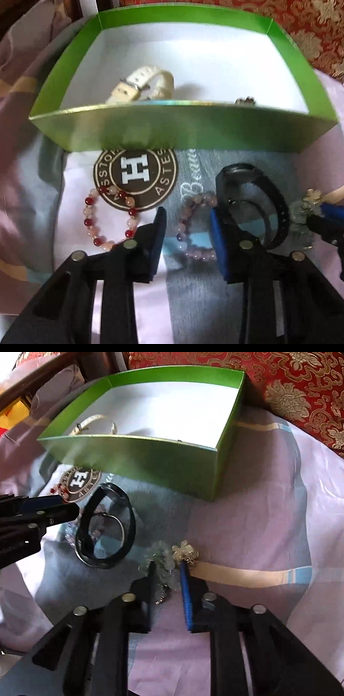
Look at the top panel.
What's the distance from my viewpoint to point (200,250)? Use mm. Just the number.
139

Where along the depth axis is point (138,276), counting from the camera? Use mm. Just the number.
69

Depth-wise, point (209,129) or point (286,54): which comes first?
point (209,129)

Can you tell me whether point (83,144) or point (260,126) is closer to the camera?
point (260,126)

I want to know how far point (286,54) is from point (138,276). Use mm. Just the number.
282

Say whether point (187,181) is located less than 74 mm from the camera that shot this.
No.

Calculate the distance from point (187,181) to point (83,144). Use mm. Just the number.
109

